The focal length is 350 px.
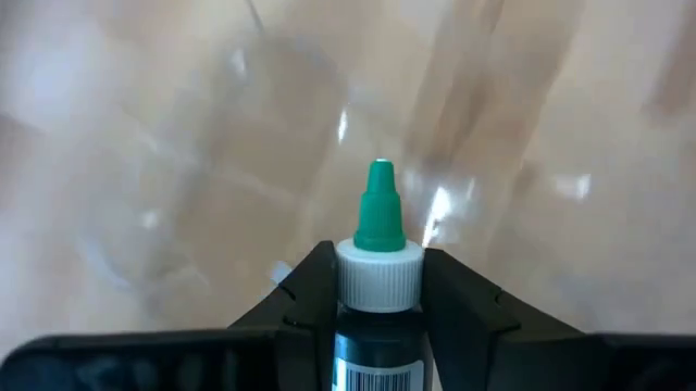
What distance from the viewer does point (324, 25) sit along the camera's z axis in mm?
176

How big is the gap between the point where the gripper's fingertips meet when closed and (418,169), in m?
0.077

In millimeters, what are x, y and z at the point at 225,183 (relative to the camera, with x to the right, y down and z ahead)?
(-63, -8, 176)

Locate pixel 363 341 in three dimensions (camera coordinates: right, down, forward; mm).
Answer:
(3, 36, 89)

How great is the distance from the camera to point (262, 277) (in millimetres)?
175

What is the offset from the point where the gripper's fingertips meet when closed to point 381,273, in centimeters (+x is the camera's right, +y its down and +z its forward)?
(-0.2, 0.0, -2.0)

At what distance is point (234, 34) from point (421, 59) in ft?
0.311

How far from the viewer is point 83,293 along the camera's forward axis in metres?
0.176

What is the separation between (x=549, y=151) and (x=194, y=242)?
0.602 ft

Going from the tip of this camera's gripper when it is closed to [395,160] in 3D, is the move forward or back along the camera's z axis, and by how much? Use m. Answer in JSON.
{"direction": "forward", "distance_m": 0.066}

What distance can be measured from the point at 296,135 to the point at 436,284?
11.6 centimetres

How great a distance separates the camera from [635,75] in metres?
0.174

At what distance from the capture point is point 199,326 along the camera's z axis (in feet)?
0.576

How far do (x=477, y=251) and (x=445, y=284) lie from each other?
0.104 metres

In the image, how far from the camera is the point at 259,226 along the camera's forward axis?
17.5 cm

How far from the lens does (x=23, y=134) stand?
0.578ft

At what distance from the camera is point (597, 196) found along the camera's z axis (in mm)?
174

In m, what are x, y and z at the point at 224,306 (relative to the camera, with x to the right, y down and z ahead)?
(-0.063, 0.054, 0.175)

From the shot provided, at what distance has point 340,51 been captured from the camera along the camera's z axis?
0.176m

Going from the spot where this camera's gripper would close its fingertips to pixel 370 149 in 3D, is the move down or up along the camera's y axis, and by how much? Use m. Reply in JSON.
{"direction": "up", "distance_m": 0.044}

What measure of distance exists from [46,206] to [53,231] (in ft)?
0.043

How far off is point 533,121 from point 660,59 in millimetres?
70
